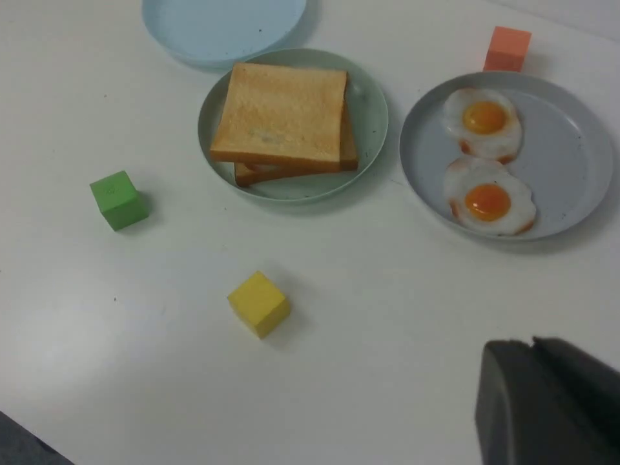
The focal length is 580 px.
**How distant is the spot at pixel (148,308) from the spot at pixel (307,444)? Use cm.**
Approximately 17.8 cm

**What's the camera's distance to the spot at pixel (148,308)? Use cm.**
Approximately 50.5 cm

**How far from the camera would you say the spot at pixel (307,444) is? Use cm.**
Approximately 44.4 cm

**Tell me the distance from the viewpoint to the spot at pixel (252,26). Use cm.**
Approximately 65.9 cm

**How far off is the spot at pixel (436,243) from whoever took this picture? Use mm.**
Approximately 520 mm

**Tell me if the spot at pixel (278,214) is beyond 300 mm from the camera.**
Yes

